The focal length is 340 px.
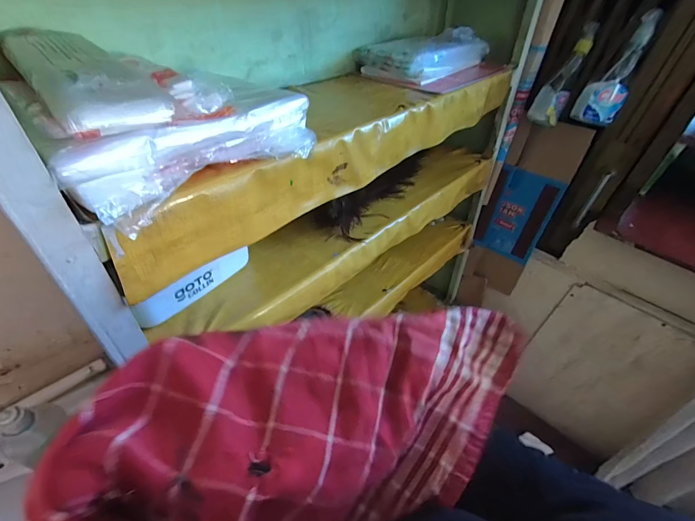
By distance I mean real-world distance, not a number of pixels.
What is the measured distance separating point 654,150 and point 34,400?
4.265 feet

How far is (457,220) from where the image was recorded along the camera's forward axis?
1.022 m

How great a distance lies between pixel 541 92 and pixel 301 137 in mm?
727

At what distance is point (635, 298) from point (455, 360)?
0.902 m

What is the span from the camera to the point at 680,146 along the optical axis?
0.944 metres

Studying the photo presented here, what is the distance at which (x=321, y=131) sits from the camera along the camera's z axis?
46.9 centimetres

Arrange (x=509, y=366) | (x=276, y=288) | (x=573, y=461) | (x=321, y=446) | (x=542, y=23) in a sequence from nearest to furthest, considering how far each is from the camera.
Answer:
(x=321, y=446) < (x=509, y=366) < (x=276, y=288) < (x=542, y=23) < (x=573, y=461)

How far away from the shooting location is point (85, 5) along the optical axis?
1.217ft

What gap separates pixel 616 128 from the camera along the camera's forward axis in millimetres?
804

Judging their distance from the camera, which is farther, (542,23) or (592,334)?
(592,334)

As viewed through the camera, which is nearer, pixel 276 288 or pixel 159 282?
pixel 159 282

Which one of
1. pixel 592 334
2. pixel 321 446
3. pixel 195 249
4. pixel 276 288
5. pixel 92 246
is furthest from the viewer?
pixel 592 334

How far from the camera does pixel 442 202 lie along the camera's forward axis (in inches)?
30.15

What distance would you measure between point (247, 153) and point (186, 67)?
234 mm

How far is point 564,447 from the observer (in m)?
1.280

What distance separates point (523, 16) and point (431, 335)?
2.603 feet

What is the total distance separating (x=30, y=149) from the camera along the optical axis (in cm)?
22.7

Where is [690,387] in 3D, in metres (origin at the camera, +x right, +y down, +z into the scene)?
(0.911, 0.337, 0.906)

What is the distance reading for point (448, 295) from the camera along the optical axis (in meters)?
1.234

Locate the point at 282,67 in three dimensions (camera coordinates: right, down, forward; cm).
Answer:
(-11.0, -32.7, 57.9)

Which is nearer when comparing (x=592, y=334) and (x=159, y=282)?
(x=159, y=282)

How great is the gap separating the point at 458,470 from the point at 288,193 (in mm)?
330

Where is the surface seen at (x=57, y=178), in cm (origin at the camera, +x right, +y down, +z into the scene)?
(-20.5, -5.8, 24.3)
